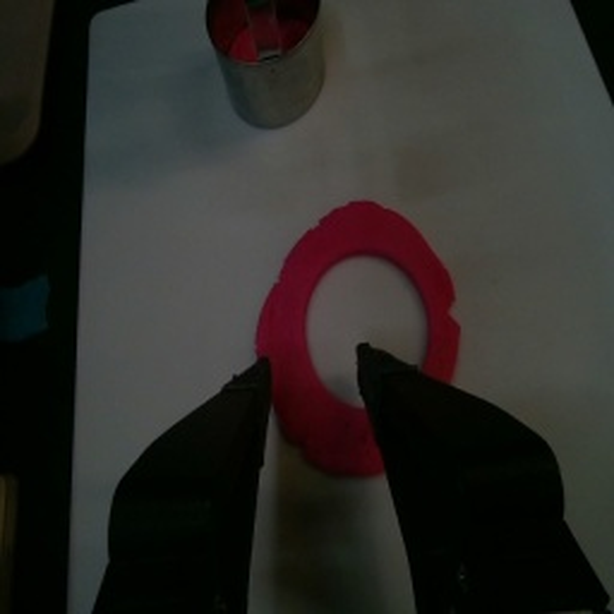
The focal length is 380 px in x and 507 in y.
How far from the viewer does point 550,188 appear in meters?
0.188

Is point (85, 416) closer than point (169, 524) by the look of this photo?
No

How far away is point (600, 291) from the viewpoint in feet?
0.569

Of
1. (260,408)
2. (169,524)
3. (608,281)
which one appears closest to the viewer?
(169,524)

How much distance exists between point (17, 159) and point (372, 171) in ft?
0.732

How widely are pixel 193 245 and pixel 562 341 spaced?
18.8 cm

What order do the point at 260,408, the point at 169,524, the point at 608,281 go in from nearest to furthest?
1. the point at 169,524
2. the point at 260,408
3. the point at 608,281

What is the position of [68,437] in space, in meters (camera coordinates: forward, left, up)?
(0.191, 0.123, -0.050)

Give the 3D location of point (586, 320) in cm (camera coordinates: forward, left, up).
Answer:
(17.1, -12.9, -0.4)

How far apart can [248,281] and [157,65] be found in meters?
0.133

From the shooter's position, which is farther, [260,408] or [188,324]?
[188,324]

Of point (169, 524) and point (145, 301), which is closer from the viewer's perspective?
point (169, 524)

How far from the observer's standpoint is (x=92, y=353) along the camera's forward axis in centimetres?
19.9

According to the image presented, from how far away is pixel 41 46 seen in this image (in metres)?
0.256

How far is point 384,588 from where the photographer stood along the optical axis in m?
0.153

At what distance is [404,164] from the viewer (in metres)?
0.203

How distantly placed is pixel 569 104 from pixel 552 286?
80 mm

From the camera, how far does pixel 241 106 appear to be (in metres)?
0.214

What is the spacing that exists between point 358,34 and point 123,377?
0.658ft

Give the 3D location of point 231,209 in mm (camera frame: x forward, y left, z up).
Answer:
(210, 42, 41)

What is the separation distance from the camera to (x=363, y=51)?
0.733 feet

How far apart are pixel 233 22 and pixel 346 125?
0.266ft

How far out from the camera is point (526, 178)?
0.191 meters
